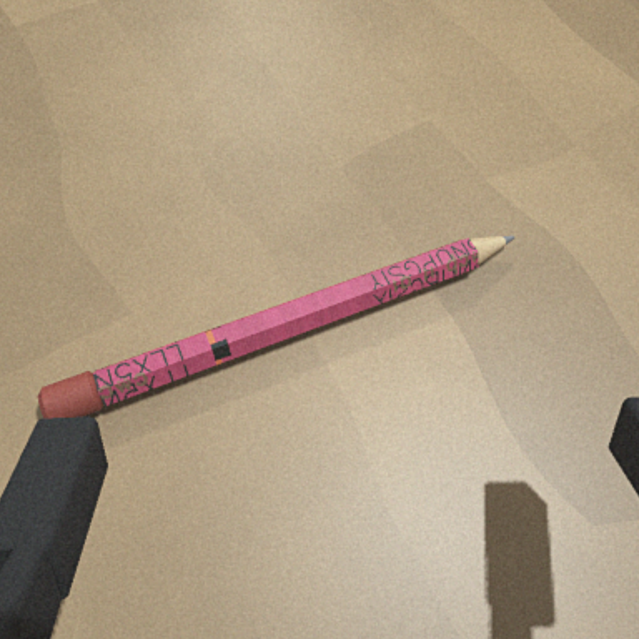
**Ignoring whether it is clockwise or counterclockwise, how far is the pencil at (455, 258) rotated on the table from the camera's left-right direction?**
approx. 24 degrees

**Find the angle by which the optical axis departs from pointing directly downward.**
approx. 27 degrees

